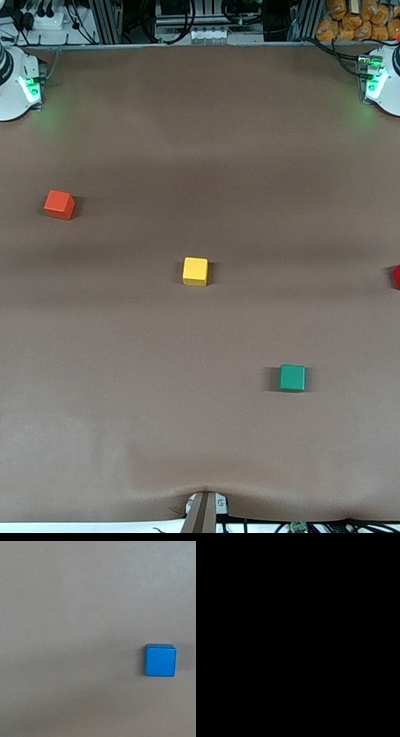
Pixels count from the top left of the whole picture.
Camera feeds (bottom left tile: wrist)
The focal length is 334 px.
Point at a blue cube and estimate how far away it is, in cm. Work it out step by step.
Location: (159, 660)
Edges: (143, 660), (176, 660)
Size in pixels = 176 - 143 = 33 px
Actual size: about 5.6 cm
Depth = focal length * actual size / size in pixels = 334 * 5.6 / 33 = 56.7 cm
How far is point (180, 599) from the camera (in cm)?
58.5
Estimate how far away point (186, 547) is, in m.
0.566
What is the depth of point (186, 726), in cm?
63.0
